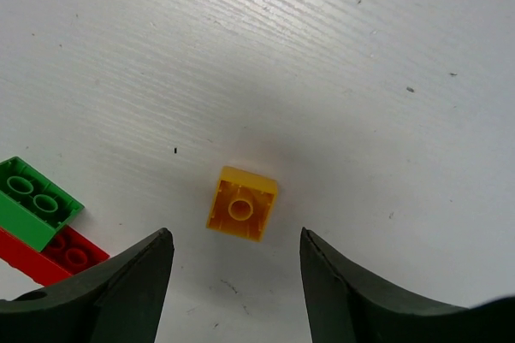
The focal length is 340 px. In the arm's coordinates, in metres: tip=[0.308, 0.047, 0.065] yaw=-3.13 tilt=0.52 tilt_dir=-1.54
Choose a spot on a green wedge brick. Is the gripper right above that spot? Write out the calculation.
Green wedge brick: pixel (16, 198)
Spot straight below the gripper: (239, 207)
Gap right in the picture: about -0.121 m
Gap up in the picture: about 0.003 m
Picture right, in the arm's axes = (cos(yaw), sin(yaw)) = (cos(-3.13), sin(-3.13)) = (-1.000, -0.012)
Picture up, in the arm's axes = (-sin(yaw), cos(yaw)) = (0.012, -1.000)
Move = gap right * picture right + gap up * picture up = -0.121 * (-1.000, -0.012) + 0.003 * (0.012, -1.000) = (0.121, -0.002) m
Target = tip + move = (0.308, 0.047) + (0.121, -0.002) = (0.429, 0.045) m
Length of the move = sqrt(0.121^2 + (-0.002)^2) = 0.121 m
Lined up (within 0.02 m)? 0.121 >= 0.02, so no
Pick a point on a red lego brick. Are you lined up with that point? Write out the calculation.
Red lego brick: pixel (70, 253)
Spot straight below the gripper: (239, 207)
Gap right in the picture: about -0.102 m
Gap up in the picture: about -0.035 m
Picture right, in the arm's axes = (cos(yaw), sin(yaw)) = (cos(-3.13), sin(-3.13)) = (-1.000, -0.012)
Picture up, in the arm's axes = (-sin(yaw), cos(yaw)) = (0.012, -1.000)
Move = gap right * picture right + gap up * picture up = -0.102 * (-1.000, -0.012) + (-0.035) * (0.012, -1.000) = (0.102, 0.036) m
Target = tip + move = (0.308, 0.047) + (0.102, 0.036) = (0.410, 0.083) m
Length of the move = sqrt(0.102^2 + 0.036^2) = 0.108 m
Lined up (within 0.02 m)? 0.108 >= 0.02, so no
